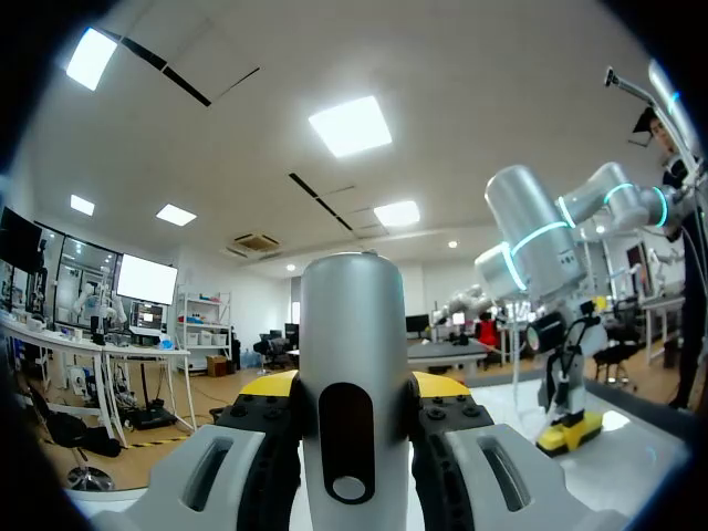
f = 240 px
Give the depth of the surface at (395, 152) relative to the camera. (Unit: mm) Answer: Around 2177 mm
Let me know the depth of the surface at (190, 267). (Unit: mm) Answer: Around 3979 mm
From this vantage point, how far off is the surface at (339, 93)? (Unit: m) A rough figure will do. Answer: Around 1.46 m
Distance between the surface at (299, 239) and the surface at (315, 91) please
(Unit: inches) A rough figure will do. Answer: Around 120 in
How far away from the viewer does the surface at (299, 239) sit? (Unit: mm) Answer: Around 4238 mm
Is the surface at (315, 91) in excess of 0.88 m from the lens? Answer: Yes
